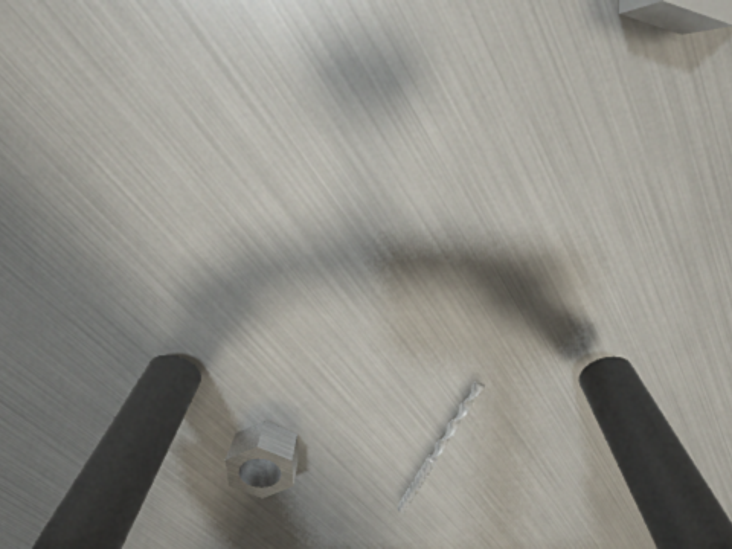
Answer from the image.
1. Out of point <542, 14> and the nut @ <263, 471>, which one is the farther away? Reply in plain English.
I'd go with the nut @ <263, 471>.
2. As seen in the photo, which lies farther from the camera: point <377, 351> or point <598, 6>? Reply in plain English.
I'd go with point <377, 351>.
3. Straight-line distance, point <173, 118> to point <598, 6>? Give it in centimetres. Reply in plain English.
They're about 9.2 centimeters apart.
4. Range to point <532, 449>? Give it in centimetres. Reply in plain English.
It's about 13.1 centimeters away.
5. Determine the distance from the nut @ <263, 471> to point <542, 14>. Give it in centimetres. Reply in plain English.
I get 14.3 centimeters.
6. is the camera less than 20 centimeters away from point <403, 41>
yes
